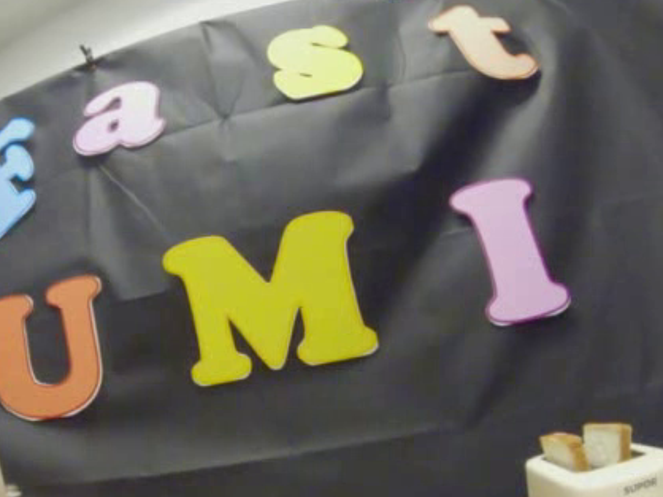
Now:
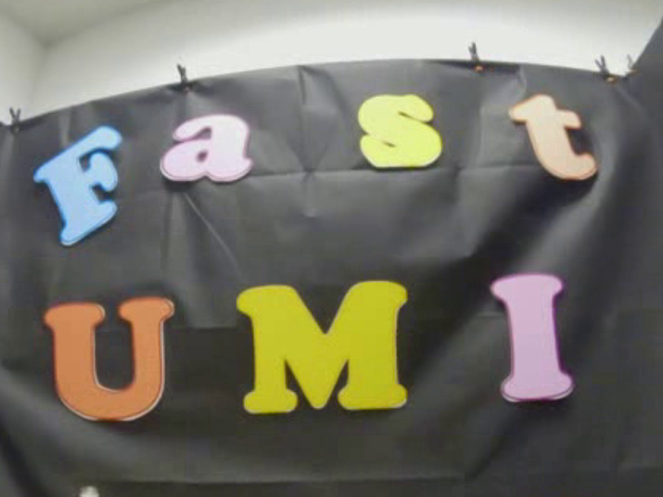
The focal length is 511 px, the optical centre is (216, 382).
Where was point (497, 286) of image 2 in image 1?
[456, 199]
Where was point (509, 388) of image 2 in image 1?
[496, 310]
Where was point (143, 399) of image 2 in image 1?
[84, 388]
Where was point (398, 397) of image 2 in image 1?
[368, 342]
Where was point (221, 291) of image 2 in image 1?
[147, 255]
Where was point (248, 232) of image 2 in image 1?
[168, 189]
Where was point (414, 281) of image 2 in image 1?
[358, 207]
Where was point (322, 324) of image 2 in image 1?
[263, 271]
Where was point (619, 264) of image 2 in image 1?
[589, 157]
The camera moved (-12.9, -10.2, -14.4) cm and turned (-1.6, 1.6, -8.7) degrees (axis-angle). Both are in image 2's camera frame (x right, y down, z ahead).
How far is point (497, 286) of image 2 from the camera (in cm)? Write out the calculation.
Same point in image 1: (456, 199)
Lens distortion: too large to triangulate
Depth ≈ 95.2 cm
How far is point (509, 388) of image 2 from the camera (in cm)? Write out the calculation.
Same point in image 1: (496, 310)
Lens distortion: too large to triangulate
Depth ≈ 93.6 cm
